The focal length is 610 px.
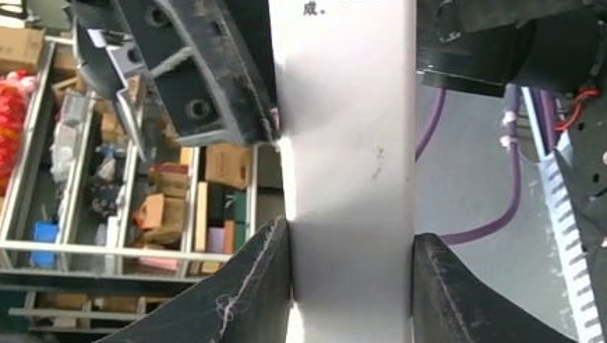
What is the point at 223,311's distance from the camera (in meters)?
0.090

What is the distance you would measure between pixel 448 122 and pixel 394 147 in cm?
50.9

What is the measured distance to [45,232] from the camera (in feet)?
12.508

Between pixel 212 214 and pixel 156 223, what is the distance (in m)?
0.359

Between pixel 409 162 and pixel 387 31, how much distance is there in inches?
1.13

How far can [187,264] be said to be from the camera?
385.6 cm

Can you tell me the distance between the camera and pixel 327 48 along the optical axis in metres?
0.121

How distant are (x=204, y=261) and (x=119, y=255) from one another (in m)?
0.497

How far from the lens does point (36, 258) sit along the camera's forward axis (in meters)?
3.798

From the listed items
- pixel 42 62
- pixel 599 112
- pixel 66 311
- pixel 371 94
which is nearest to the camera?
pixel 371 94

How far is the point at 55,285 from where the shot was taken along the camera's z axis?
3819mm

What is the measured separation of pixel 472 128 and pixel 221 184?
3.651 meters

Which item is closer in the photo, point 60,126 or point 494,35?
point 494,35

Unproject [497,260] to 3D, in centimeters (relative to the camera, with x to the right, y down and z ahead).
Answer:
(16.4, 7.5, 49.5)

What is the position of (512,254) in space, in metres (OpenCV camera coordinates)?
(0.168, 0.067, 0.470)

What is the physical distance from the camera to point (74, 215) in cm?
387.5

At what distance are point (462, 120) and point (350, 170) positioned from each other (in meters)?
0.480

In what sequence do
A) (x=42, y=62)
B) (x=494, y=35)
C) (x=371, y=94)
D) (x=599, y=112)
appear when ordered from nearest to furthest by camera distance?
(x=371, y=94) < (x=494, y=35) < (x=599, y=112) < (x=42, y=62)

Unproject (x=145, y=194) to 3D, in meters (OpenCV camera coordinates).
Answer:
(-1.009, 0.149, 4.033)

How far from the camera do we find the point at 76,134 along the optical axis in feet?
13.407

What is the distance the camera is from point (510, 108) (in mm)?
495

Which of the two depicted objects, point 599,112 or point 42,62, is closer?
point 599,112
